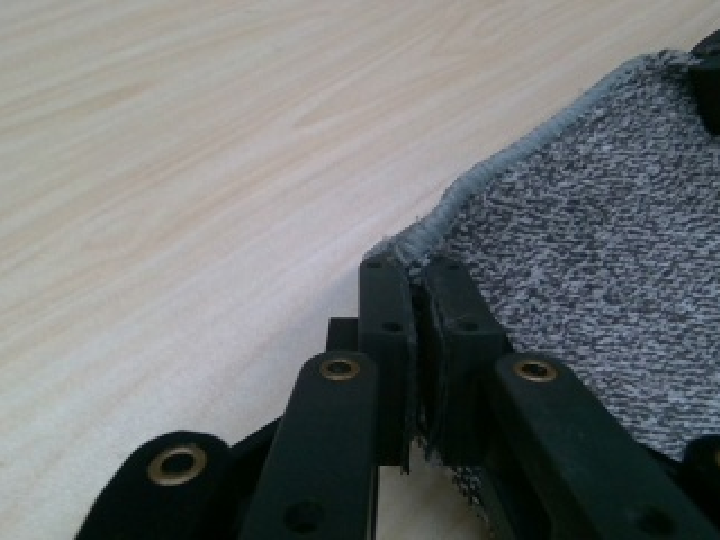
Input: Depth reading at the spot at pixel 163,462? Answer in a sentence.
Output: The camera sees the spot at pixel 163,462 at a depth of 2.3 inches.
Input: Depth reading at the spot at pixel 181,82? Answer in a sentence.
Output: The camera sees the spot at pixel 181,82 at a depth of 7.9 inches.
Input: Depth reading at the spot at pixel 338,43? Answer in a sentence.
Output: The camera sees the spot at pixel 338,43 at a depth of 8.5 inches.
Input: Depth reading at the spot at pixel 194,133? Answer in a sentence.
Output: The camera sees the spot at pixel 194,133 at a depth of 7.3 inches.
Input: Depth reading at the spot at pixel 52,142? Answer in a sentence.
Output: The camera sees the spot at pixel 52,142 at a depth of 7.1 inches.
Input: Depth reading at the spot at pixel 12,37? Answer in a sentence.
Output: The camera sees the spot at pixel 12,37 at a depth of 8.3 inches.
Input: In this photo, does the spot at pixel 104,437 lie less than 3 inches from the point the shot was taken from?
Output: No
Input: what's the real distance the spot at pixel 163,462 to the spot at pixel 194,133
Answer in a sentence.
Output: The spot at pixel 194,133 lies at a distance from the spot at pixel 163,462 of about 6.0 inches.
